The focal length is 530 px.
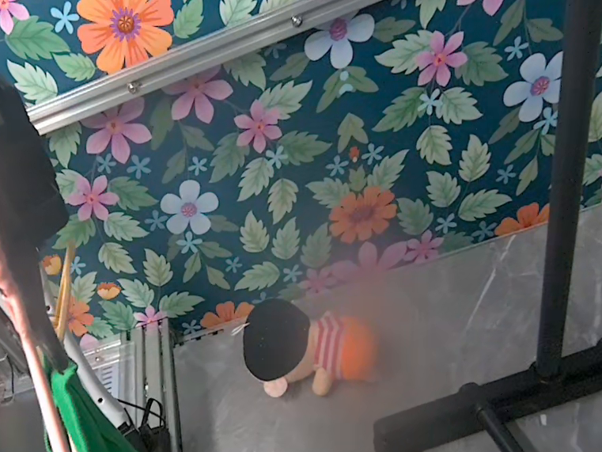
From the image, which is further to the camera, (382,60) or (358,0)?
(382,60)

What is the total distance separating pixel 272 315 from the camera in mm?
738

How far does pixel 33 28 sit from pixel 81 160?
173 millimetres

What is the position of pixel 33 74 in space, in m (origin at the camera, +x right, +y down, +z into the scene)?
(-0.343, -0.187, 0.653)

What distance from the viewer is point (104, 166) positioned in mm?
747

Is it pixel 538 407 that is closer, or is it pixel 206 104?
pixel 538 407

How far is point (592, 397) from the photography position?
68.8cm

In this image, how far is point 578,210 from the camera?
53.3 centimetres

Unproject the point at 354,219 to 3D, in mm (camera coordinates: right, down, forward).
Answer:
(75, -5, 915)

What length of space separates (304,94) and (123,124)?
0.250m

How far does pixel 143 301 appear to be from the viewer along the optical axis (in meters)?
0.880

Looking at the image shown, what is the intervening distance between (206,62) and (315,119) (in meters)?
0.187

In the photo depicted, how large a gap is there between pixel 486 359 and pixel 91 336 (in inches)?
23.97

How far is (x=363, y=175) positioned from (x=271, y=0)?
285 millimetres

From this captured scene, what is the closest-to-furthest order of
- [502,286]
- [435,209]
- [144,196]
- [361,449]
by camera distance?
[361,449] → [144,196] → [502,286] → [435,209]

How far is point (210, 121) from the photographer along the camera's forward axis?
765 millimetres

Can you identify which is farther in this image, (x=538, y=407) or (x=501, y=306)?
(x=501, y=306)

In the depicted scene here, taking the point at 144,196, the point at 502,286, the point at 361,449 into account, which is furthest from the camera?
the point at 502,286

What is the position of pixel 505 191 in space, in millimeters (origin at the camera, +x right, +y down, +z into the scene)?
(297, -42, 958)

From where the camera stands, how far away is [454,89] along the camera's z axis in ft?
2.778

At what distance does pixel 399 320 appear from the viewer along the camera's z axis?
0.831m

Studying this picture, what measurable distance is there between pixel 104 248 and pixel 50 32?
1.017ft

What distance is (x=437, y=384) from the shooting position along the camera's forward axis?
0.732 meters
